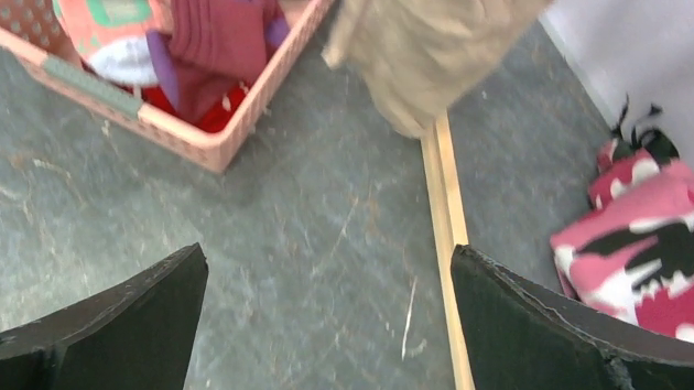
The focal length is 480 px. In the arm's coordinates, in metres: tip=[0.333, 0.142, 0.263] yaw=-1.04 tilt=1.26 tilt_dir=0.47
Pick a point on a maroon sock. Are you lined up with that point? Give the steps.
Maroon sock: pixel (210, 25)
Spot straight below the gripper: (266, 334)
Offset right in the image ≈ -0.062 m
Offset up in the image ≈ 0.230 m
Image right, in the arm's axes = (cos(yaw), sin(yaw)) = (cos(-1.04), sin(-1.04)) = (0.506, -0.862)
Image up, in the arm's axes = (-sin(yaw), cos(yaw)) = (0.862, 0.506)
Move = offset right × image right + offset up × image up = -0.062 × (0.506, -0.862) + 0.230 × (0.862, 0.506) = (0.167, 0.170) m
New position = tip + move = (0.333, 0.142) + (0.167, 0.170) = (0.500, 0.312) m
Distance to move = √(0.167² + 0.170²) = 0.238 m
Lined up (within 0.02 m)? 0.238 ≥ 0.02, so no
